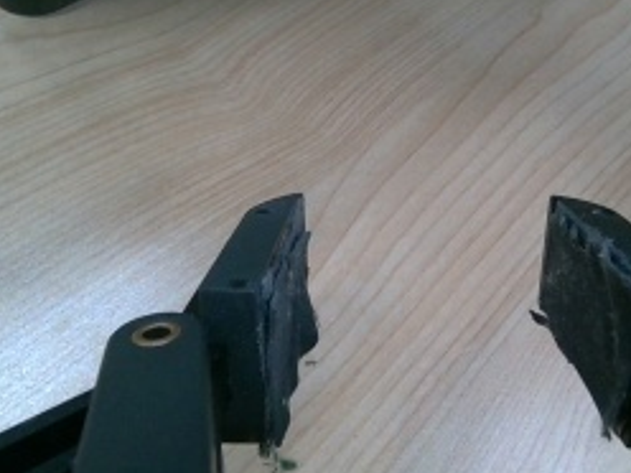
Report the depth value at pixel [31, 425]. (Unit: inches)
~2.8 in
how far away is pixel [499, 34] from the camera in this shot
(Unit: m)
~0.226 m
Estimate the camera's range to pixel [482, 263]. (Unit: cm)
~18.6 cm
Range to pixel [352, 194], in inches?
~7.2 in
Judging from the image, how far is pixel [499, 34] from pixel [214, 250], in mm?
~152 mm
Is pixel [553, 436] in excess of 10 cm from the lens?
yes
